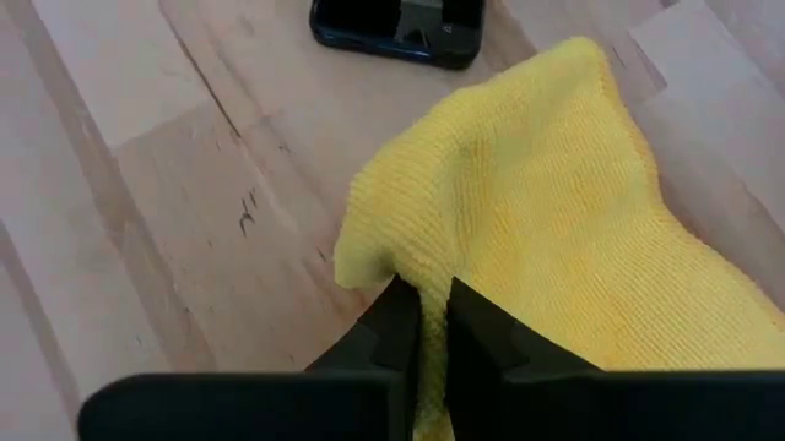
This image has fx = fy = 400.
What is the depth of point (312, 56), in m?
0.170
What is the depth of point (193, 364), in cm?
14.3
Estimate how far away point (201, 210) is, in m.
0.155
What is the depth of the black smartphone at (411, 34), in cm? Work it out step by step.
Real size ~ 7.2 cm
Edges: (314, 34), (481, 34)
Size in the image = 481 - 314 = 167 px
Distance = focal length * real size / size in the image = 400 * 7.2 / 167 = 17.2 cm
